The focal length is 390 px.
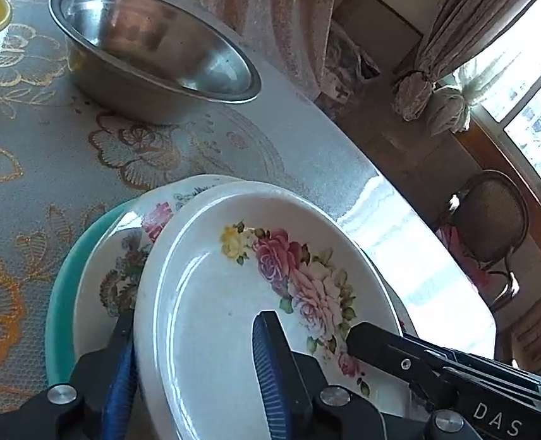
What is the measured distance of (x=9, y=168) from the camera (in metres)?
0.170

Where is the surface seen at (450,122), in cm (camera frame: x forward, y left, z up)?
(189.4, -99.1, 50.7)

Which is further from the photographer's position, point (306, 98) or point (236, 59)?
point (306, 98)

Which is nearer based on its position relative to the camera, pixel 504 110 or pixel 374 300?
pixel 374 300

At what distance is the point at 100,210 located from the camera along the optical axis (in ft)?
0.635

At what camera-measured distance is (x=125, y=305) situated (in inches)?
5.07

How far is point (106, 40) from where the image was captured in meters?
0.275

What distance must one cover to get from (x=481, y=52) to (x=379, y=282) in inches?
83.27

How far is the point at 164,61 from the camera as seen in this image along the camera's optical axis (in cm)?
31.1

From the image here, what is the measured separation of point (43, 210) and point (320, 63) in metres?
1.516

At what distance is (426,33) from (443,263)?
182.1 cm

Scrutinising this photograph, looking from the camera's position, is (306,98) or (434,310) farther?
(306,98)

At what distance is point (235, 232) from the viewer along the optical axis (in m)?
0.173

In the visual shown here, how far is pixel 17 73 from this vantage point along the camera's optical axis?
0.714ft

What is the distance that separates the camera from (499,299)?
5.368 feet

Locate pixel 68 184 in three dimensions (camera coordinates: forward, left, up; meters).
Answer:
(0.189, 0.108, 0.019)

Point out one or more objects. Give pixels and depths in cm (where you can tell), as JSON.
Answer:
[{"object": "white rose-pattern plate", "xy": [240, 334], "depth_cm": 15.6}, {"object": "red character", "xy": [157, 220]}, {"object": "chair", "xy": [486, 226], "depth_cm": 188.8}, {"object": "steel bowl", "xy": [151, 55], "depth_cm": 30.5}, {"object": "teal plate", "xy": [63, 308]}]

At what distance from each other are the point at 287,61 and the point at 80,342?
139.7 centimetres
